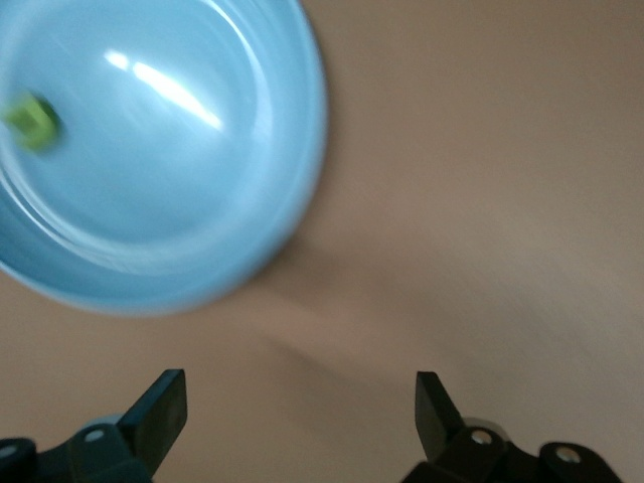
(1) Which horizontal direction, as seen in the wrist camera image, should the green letter be moved so it's aligned with the gripper? Answer in JSON.
Solution: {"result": "right"}
(2) The blue plate seen at 151,151 is the destination. Which way should the green letter be pushed: left or right? Answer in JSON.
Solution: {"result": "right"}
